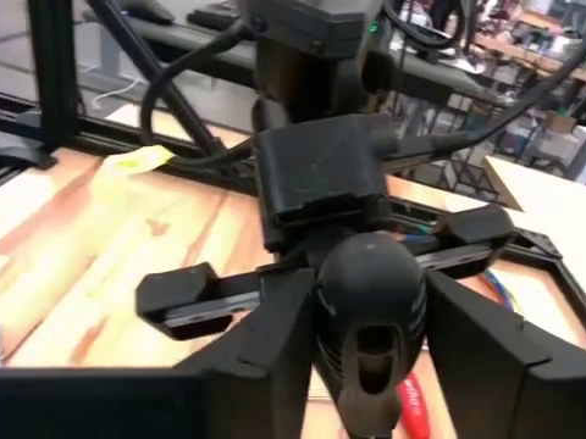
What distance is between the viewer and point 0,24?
9.928ft

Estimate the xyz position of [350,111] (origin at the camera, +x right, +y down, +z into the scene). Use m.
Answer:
(0.031, -0.056, 0.204)

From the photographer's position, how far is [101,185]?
498mm

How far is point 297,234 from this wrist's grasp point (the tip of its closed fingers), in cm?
8.2

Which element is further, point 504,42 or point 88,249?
point 504,42

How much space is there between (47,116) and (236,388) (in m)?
0.589

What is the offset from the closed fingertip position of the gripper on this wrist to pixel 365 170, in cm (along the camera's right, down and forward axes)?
(0.6, -3.8, 4.0)

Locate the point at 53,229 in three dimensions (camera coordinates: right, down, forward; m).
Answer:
(-0.241, 0.011, 0.421)

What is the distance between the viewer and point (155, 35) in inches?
30.37

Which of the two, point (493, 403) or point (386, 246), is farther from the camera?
point (386, 246)

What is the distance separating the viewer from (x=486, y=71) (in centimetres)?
224.6

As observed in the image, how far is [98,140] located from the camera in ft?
1.818

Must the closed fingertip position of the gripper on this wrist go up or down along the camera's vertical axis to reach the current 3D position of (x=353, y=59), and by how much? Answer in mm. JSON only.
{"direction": "up", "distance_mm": 93}

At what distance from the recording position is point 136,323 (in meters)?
0.350

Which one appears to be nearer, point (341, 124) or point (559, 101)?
point (341, 124)

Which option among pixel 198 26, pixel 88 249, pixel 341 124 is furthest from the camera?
pixel 198 26

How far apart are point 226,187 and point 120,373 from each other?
529 mm

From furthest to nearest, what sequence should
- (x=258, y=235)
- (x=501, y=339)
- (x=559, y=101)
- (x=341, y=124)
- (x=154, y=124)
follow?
(x=559, y=101)
(x=154, y=124)
(x=258, y=235)
(x=341, y=124)
(x=501, y=339)

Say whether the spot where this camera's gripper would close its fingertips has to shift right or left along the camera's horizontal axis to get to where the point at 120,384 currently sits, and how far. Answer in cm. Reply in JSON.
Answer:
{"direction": "left", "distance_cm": 3.7}

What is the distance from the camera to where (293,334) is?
0.073 metres

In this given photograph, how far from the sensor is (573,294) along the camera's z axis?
0.509 meters

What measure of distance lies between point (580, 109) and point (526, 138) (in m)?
0.424

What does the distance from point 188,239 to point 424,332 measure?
15.38 inches

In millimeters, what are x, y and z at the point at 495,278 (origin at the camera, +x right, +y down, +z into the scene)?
(271, 79, 501)

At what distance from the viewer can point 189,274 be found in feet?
0.609

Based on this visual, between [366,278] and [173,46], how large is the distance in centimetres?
81.3

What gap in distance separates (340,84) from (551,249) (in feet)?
1.841
